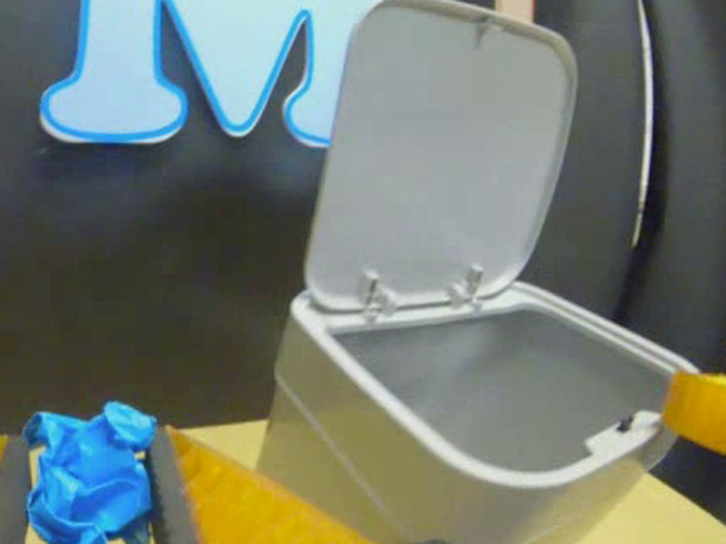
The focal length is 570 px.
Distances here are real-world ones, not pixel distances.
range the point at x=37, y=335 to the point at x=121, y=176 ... 7 in
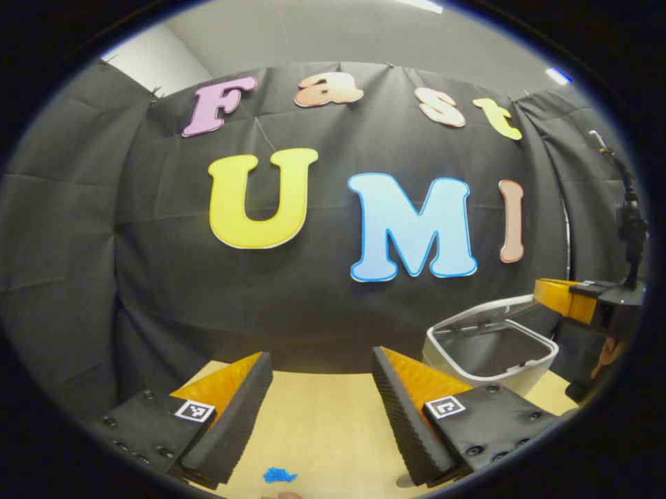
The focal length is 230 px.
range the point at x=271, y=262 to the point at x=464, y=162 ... 27 in
